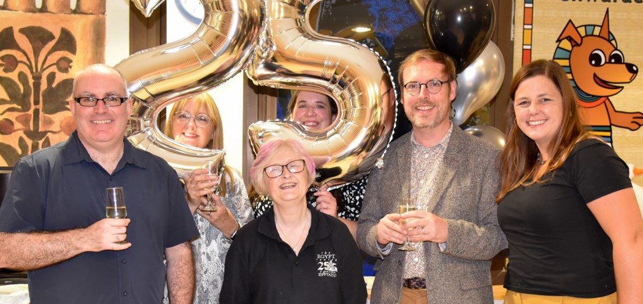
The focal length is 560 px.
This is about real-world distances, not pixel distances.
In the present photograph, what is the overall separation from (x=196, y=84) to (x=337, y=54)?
21.0 inches

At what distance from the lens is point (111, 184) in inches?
64.7

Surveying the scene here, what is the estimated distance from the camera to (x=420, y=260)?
6.36 feet

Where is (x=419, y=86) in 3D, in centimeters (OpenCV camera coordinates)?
(34, -22, 191)

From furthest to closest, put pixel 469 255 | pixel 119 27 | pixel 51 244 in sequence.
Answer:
pixel 119 27, pixel 469 255, pixel 51 244

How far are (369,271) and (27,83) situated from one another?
2.27 m

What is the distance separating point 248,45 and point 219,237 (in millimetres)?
757

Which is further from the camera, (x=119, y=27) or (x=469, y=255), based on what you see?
(x=119, y=27)

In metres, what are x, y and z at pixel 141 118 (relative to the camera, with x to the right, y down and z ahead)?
(-0.65, -0.12, 2.03)

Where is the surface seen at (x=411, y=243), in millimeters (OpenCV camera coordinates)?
(287, 292, 1794)

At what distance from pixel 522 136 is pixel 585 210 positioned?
12.6 inches

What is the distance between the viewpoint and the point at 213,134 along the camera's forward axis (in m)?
2.30

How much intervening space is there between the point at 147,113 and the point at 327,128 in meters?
0.67

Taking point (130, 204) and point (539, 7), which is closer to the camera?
point (130, 204)

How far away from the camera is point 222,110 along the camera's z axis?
10.4 ft

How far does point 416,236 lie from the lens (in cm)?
174

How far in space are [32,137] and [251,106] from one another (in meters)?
1.26

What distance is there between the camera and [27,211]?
61.2 inches

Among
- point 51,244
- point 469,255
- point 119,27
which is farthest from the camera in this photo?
point 119,27

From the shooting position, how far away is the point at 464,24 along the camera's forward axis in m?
2.08

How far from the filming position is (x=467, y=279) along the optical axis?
1.89 meters

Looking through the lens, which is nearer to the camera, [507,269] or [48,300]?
[48,300]

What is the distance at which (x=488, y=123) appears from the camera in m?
3.38
